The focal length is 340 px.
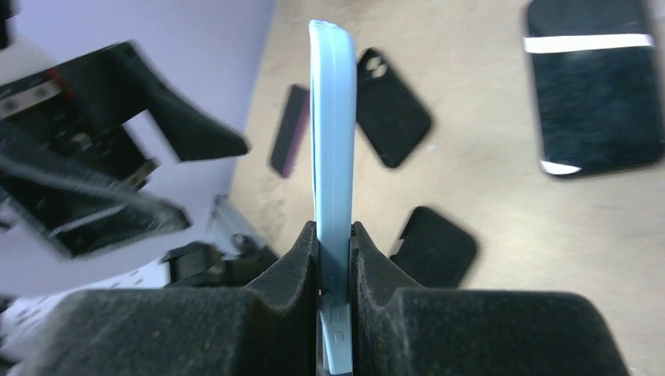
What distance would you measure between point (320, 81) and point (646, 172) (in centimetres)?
23.0

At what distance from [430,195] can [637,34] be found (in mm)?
187

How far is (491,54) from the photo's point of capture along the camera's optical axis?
300mm

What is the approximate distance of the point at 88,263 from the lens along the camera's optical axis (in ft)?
2.185

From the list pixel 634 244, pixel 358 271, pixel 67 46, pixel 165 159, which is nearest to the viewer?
pixel 358 271

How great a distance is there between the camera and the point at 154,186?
0.695 meters

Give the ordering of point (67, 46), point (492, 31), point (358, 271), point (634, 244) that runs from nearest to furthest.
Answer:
point (358, 271), point (634, 244), point (492, 31), point (67, 46)

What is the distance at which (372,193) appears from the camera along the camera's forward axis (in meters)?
0.399

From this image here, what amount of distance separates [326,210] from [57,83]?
0.224 metres

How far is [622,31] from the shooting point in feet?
0.734

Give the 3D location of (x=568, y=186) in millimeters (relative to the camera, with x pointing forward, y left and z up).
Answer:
(242, -165, 5)

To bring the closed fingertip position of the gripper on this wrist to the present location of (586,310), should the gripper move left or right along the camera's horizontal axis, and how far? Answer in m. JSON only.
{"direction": "right", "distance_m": 0.026}

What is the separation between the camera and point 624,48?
220 mm

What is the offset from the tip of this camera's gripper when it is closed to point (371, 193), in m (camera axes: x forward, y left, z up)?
(0.249, -0.039, 0.015)

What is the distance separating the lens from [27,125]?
205 millimetres

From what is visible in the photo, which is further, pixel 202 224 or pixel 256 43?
pixel 202 224

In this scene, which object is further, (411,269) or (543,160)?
(411,269)

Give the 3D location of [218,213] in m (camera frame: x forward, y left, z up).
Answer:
(0.762, 0.270, -0.044)

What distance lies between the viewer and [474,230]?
0.295 m

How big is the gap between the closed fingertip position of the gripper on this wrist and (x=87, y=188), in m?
0.141

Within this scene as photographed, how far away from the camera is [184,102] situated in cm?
26.2

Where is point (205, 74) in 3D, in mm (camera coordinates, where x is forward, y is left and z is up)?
(666, 263, 236)

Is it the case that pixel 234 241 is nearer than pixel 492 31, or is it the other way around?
pixel 492 31

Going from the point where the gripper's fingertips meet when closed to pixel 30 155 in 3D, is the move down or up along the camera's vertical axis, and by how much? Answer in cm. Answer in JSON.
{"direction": "up", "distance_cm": 3.5}

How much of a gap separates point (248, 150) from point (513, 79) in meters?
0.226

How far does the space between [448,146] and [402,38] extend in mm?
148

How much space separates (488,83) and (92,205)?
31.2 cm
